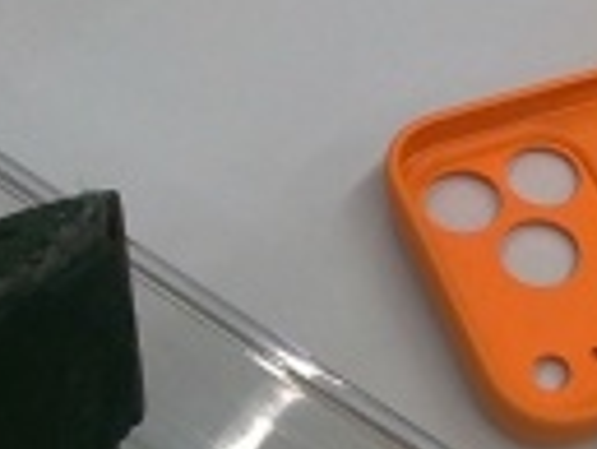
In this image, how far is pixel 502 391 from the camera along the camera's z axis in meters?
0.18

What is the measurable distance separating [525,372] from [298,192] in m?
0.06

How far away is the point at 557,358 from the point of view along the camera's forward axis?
187 mm

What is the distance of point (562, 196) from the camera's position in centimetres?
20.9

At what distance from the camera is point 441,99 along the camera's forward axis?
9.01 inches

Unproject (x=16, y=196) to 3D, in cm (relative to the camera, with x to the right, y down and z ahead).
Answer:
(-5.6, -0.6, 22.3)

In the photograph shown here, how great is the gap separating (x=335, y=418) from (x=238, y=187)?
0.187 ft

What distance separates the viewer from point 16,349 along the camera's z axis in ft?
0.24

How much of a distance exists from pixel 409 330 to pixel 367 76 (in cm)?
6.8

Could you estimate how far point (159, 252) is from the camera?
0.21 meters

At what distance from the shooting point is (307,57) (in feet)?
0.78

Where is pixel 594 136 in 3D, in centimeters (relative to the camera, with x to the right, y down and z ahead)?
(6.6, -1.9, 21.6)

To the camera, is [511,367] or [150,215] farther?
[150,215]

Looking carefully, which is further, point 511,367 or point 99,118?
point 99,118

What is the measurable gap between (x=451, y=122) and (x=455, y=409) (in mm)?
63

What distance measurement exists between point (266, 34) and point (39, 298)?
0.18 metres

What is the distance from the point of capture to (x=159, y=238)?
0.21 meters

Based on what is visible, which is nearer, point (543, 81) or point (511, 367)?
point (511, 367)

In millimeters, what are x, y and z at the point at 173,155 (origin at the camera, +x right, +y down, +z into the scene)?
(-25, -15, 226)

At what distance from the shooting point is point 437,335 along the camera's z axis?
0.19 meters

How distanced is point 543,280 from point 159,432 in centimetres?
7.7
